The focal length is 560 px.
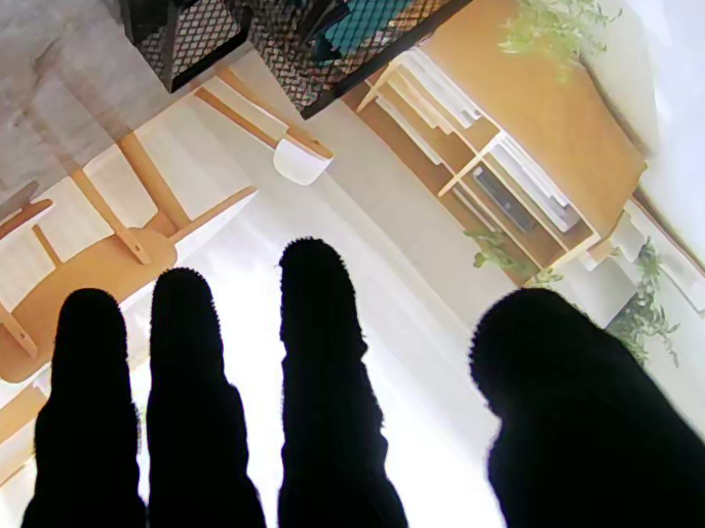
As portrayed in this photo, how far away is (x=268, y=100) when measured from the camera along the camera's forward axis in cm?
52.9

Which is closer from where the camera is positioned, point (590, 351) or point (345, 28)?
point (590, 351)

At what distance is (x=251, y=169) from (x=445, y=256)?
192 millimetres

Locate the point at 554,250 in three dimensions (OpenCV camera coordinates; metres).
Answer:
(0.181, -0.013, 0.579)

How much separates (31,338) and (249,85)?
305mm

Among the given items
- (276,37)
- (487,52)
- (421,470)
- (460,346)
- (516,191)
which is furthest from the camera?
(487,52)

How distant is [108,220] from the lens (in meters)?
0.447

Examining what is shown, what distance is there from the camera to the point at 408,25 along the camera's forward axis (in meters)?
0.270

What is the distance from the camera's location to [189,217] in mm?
470

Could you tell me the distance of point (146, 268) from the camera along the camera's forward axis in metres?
0.442

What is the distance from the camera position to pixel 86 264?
0.430m

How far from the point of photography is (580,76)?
67.7 cm

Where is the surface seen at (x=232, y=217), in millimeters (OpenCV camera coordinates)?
(-105, -40, 482)

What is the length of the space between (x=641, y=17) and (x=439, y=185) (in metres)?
0.369

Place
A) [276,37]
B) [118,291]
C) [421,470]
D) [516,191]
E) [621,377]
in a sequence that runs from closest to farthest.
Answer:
1. [621,377]
2. [276,37]
3. [118,291]
4. [421,470]
5. [516,191]

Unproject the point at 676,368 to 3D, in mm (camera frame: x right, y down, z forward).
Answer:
(292, 96, 607)

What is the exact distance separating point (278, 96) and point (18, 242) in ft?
0.900

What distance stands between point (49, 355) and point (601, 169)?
0.570 m

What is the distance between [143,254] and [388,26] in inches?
11.06

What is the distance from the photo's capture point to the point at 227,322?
1.493 ft

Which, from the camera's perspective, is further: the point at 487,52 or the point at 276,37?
the point at 487,52

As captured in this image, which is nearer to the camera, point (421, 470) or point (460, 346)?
point (421, 470)

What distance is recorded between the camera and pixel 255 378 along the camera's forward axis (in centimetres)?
45.0
